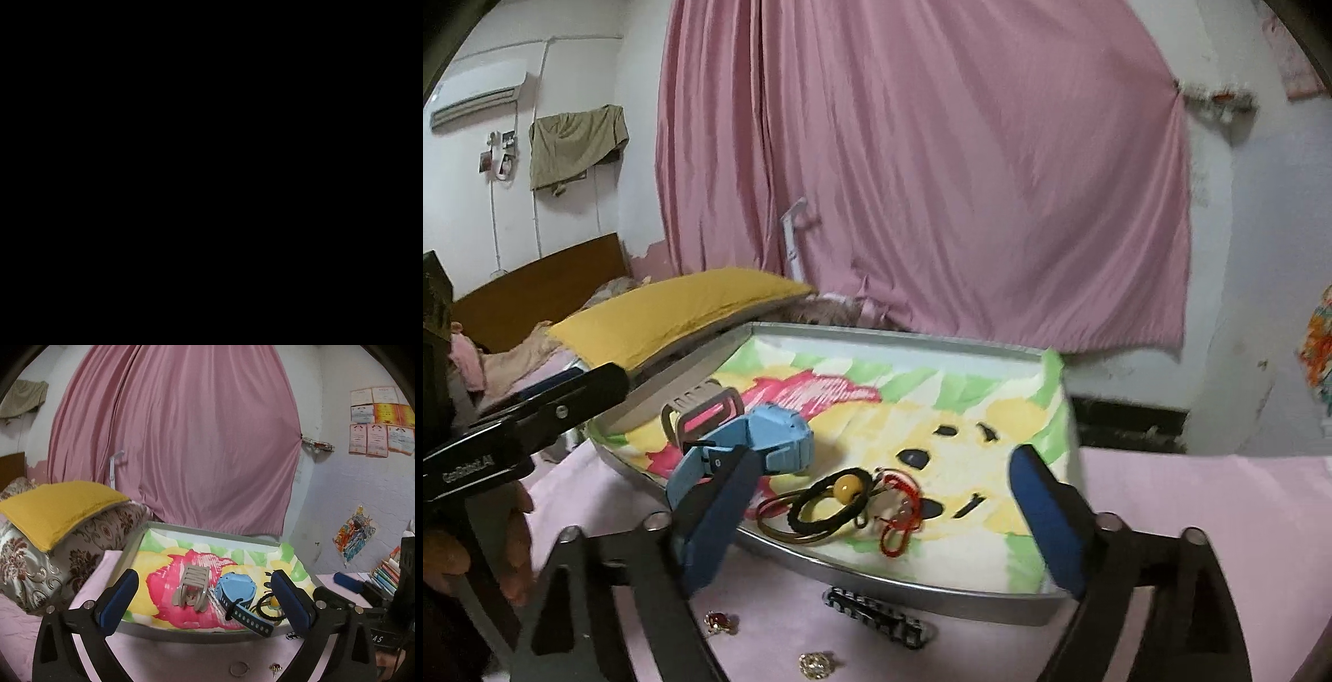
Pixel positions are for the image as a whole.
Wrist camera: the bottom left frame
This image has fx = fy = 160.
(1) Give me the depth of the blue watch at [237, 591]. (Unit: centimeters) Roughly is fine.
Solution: 19 centimeters.
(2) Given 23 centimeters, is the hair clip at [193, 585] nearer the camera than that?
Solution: Yes.
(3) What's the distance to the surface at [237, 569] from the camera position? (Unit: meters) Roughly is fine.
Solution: 0.29 meters.
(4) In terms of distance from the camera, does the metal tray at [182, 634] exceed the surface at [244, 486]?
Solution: No.
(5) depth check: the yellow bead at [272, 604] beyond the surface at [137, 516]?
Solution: No.
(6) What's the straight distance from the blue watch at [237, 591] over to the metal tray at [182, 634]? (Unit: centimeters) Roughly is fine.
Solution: 9 centimeters.
